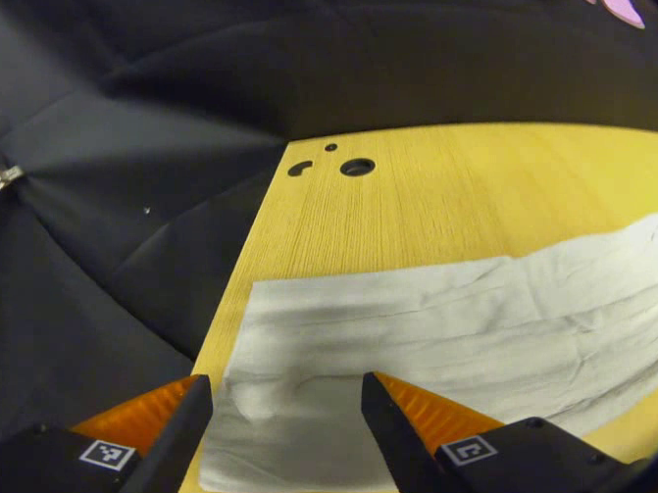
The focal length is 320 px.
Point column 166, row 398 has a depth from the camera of 4.0 inches.
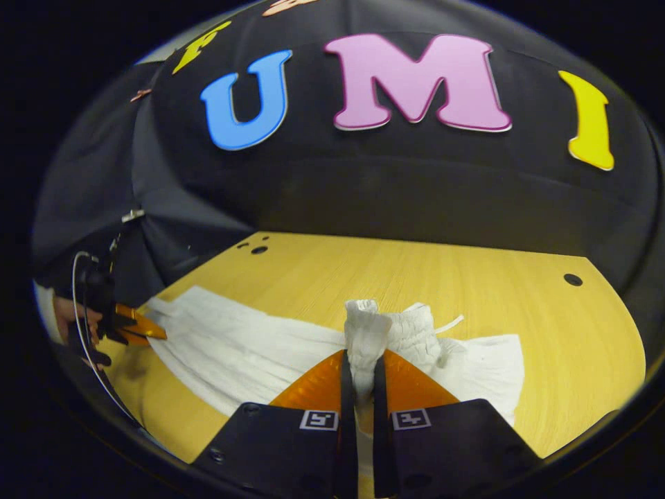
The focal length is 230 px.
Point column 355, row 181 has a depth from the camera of 20.1 inches.
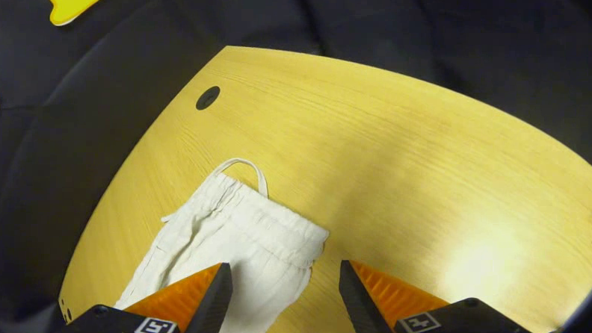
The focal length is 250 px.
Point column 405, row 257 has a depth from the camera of 5.6 inches.
